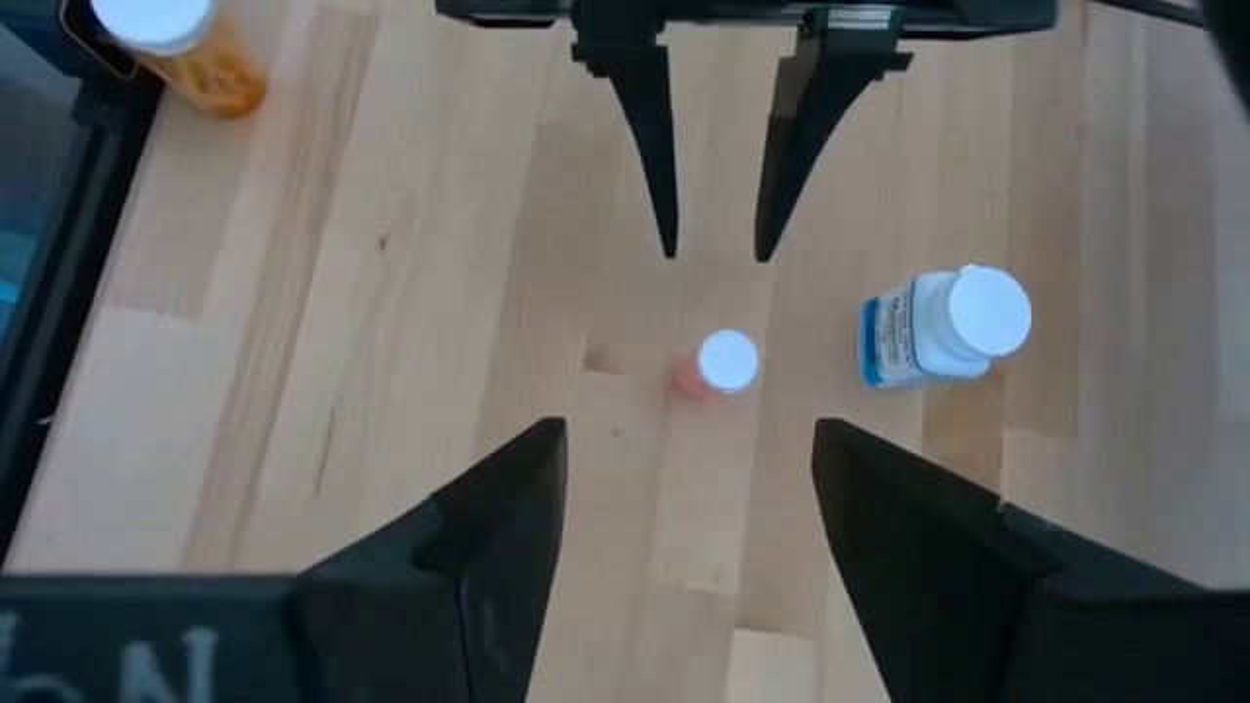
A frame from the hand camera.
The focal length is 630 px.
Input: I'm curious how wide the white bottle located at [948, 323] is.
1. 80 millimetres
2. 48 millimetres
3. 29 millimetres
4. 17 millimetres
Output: 2
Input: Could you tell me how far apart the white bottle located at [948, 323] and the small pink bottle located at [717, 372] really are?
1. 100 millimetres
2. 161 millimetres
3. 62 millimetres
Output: 1
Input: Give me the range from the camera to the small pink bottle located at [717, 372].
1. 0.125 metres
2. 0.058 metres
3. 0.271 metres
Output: 3
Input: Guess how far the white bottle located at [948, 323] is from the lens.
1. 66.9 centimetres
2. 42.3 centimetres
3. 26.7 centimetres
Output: 3
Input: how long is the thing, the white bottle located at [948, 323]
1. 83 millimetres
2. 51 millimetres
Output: 1
